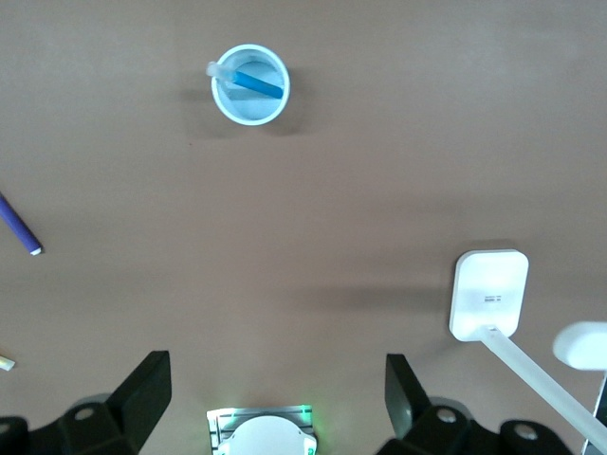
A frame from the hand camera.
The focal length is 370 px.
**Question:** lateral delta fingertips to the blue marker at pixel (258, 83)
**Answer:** left by 4.8 cm

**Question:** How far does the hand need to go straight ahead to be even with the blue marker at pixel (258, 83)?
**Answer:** 33.9 cm

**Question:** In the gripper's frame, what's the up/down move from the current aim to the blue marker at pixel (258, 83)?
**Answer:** up by 21.1 cm

